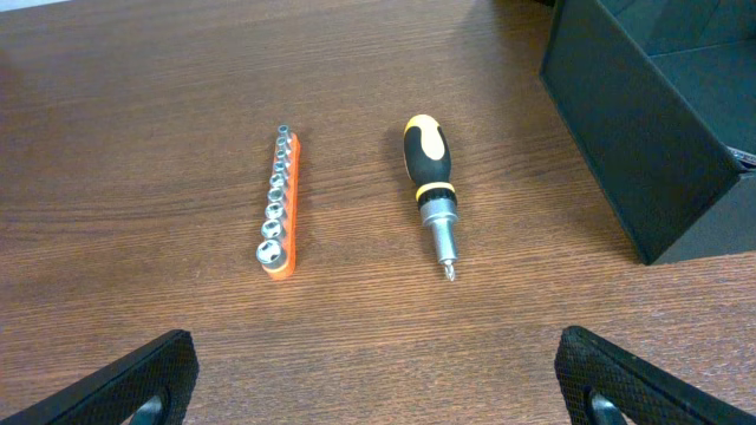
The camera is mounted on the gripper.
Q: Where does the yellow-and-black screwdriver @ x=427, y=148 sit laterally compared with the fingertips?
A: 3.2 cm to the right, more or less.
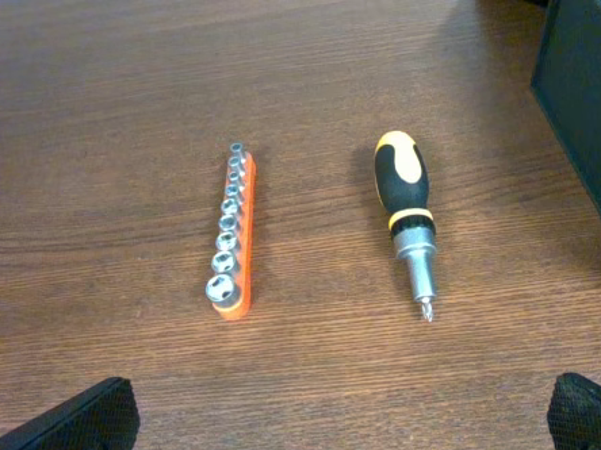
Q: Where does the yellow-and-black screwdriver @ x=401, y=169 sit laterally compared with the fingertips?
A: 3.2 cm to the right, more or less.
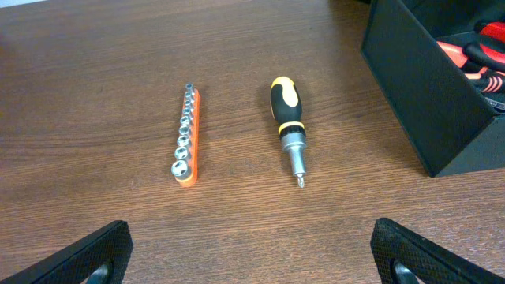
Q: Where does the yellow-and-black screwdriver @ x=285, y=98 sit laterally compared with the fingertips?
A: 3.2 cm to the right, more or less.
